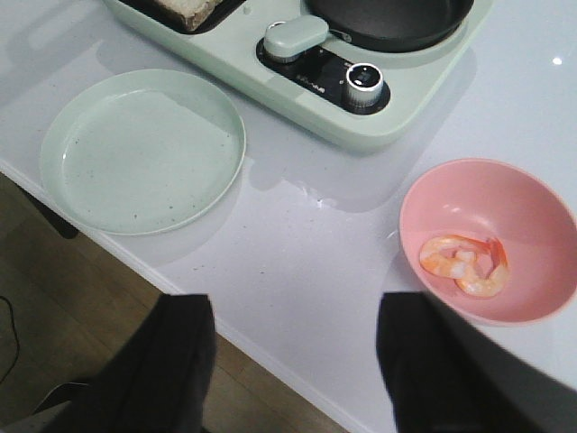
distance from camera to the spot at pixel (510, 216): 37.5 cm
depth to the spot at pixel (351, 213): 40.4 cm
excess range of the spot at pixel (315, 230) relative to the spot at pixel (535, 406): 32.7 cm
the spot at pixel (64, 363) depth estimate: 109.3 cm
3D dist the spot at pixel (218, 299) to the spot at pixel (64, 363): 92.9 cm
the spot at pixel (218, 299) depth estimate: 36.4 cm
the spot at pixel (558, 220) camera depth: 34.6 cm
